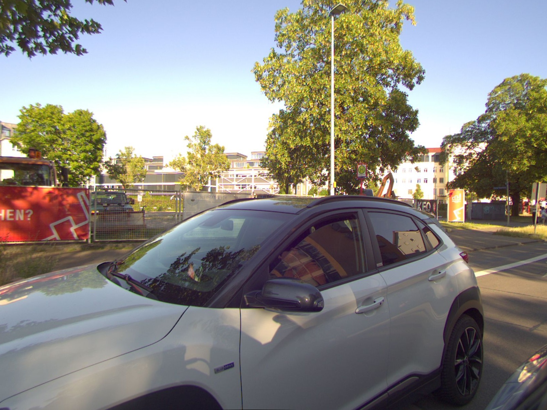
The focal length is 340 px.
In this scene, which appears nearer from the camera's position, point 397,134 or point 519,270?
point 519,270

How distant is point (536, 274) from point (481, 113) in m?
39.0

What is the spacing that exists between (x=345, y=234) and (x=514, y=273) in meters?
6.77

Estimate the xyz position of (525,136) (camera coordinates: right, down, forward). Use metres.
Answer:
(14.67, -3.86, 20.69)

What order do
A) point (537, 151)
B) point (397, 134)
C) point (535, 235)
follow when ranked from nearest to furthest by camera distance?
1. point (397, 134)
2. point (535, 235)
3. point (537, 151)

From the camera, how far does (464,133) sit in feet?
141

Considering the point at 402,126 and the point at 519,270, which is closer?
the point at 519,270

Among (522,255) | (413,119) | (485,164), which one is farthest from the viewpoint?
(485,164)

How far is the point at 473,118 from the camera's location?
40173 mm

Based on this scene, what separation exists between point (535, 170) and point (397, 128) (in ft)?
44.1

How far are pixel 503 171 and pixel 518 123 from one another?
15.6 m

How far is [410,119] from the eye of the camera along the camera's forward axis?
15665 mm

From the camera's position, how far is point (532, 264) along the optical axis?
379 inches

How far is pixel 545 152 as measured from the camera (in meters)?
22.6

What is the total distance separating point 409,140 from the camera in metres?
16.9

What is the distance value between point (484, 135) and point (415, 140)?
25970 mm

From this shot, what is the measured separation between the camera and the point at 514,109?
70.6 ft

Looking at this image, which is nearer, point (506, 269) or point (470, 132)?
point (506, 269)

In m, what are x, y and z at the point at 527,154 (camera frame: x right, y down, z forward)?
(16.25, -3.12, 22.73)

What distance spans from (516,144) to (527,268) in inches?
694

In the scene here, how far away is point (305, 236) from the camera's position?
12.4ft

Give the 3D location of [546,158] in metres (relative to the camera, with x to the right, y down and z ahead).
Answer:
(17.29, -2.84, 22.54)

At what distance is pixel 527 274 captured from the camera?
809 centimetres
